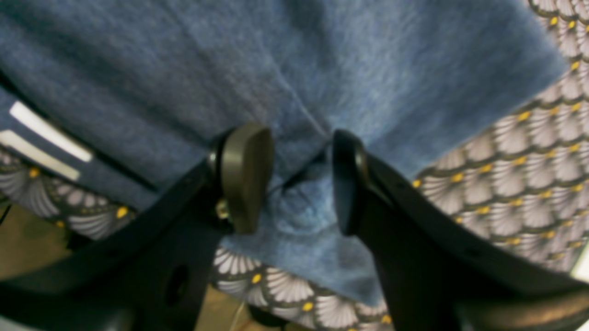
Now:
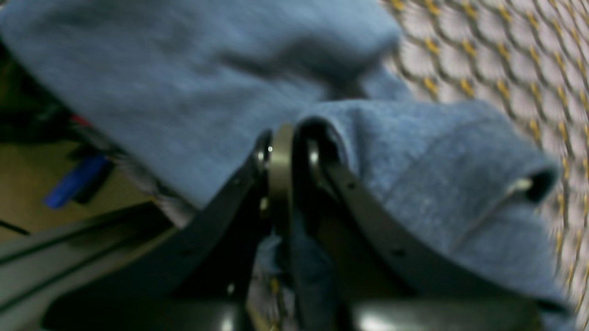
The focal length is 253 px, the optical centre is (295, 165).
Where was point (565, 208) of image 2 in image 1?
out of view
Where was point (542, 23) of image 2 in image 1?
out of view
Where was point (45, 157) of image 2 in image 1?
out of view
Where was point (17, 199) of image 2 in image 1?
out of view
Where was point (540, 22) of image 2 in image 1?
out of view
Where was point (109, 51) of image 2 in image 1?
out of view
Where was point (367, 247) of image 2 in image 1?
on the gripper
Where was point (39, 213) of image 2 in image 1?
out of view
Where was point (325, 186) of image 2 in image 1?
on the gripper
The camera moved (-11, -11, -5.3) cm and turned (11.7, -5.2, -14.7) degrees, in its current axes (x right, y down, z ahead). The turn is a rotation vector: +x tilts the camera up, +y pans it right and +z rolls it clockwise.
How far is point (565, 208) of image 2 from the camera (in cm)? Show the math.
In image 1: out of view, so can't triangulate
Depth by eye ~ 19.1 cm
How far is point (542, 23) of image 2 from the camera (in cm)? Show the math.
In image 1: out of view, so can't triangulate
Depth by eye ~ 18.6 cm
